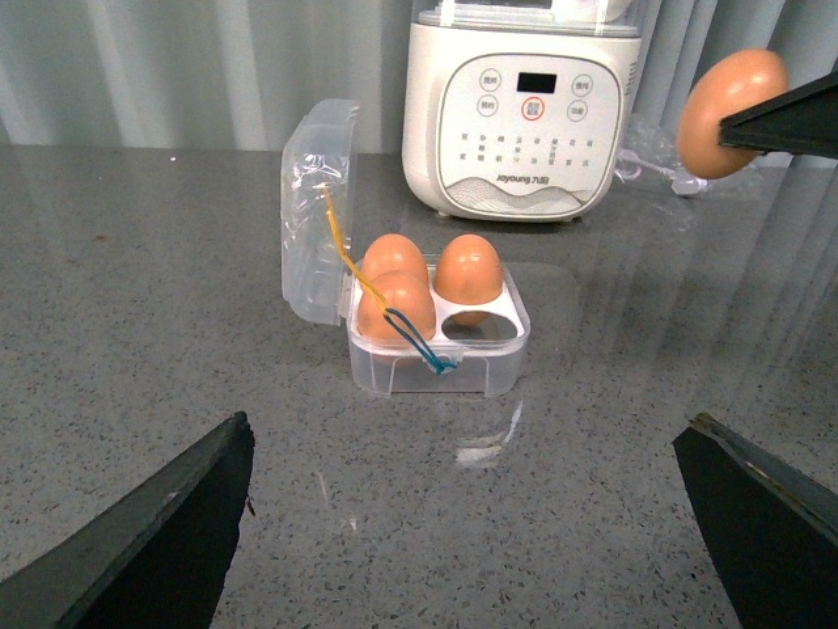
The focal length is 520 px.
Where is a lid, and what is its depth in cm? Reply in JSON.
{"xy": [318, 156], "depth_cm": 22.2}
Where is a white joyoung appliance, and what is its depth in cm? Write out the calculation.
Location: (516, 104)
Edge pixels: (406, 105), (626, 112)
Apparent size = sqrt((626 - 406)^2 + (112 - 105)^2) = 220 px
Actual size ≈ 19.1 cm
Depth = focal length * actual size / apparent size = 520 * 19.1 / 220 = 45.1 cm
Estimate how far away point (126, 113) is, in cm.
67.8
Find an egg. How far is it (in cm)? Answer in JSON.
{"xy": [749, 77], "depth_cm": 20.6}
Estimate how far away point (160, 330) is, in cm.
33.4
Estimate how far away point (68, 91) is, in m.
0.660
